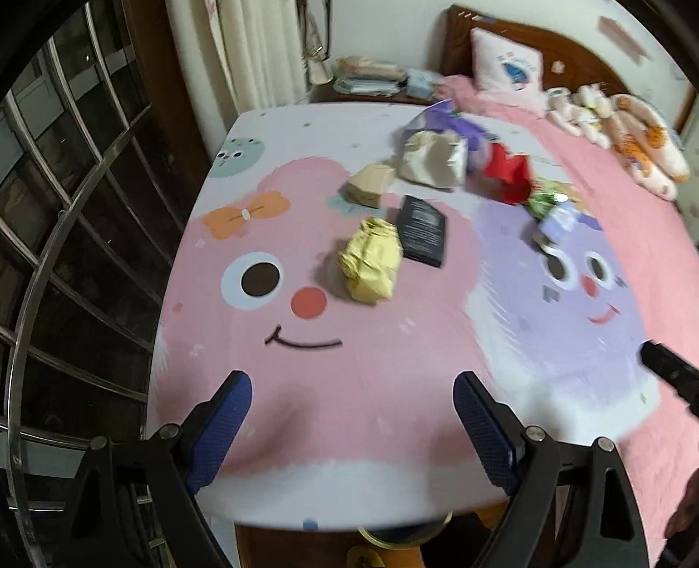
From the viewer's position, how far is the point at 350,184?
0.320 metres

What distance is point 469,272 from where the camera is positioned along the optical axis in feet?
0.927

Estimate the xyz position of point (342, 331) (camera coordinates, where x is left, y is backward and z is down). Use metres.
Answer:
(0.006, -0.248, 0.042)

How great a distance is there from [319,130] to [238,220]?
22.7 centimetres

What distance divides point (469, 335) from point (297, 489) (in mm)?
206

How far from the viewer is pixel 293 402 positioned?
0.215m

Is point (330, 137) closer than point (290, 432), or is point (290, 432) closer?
point (290, 432)

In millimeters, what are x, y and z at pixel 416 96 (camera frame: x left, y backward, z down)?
(-265, -911, -747)

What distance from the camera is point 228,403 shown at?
0.283 feet

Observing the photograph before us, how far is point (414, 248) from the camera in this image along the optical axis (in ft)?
0.926

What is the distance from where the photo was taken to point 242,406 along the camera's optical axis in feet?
0.323

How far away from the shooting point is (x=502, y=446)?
6.4 cm

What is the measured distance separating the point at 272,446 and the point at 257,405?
38mm

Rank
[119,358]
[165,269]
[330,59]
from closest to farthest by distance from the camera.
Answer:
[119,358] → [165,269] → [330,59]

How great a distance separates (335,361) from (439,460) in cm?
12.5

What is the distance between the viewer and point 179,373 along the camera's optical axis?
22.2 cm

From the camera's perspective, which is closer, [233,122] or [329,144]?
[329,144]

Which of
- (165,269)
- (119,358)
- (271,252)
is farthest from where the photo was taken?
(165,269)

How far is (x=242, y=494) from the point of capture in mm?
171

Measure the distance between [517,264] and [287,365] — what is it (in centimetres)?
27.7

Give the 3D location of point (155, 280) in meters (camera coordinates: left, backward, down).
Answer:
(0.462, -0.550, -0.013)

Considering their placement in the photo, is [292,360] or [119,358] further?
[119,358]

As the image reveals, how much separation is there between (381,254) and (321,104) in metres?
0.430
